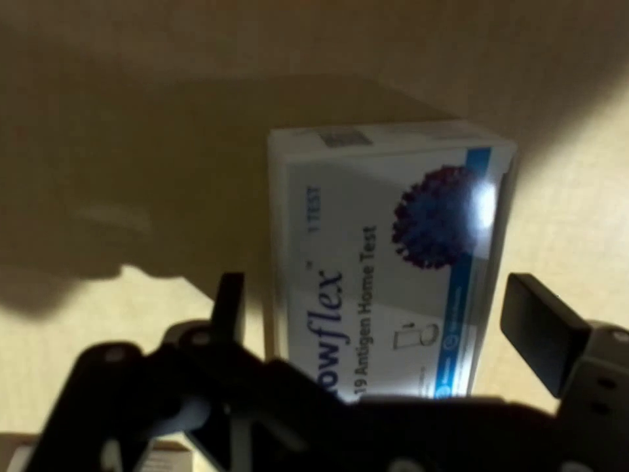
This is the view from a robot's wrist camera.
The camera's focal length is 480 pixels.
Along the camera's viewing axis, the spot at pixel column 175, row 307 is 16.3cm out.
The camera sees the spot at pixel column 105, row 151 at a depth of 13.6cm.
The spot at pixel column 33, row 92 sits 12.5cm from the camera.
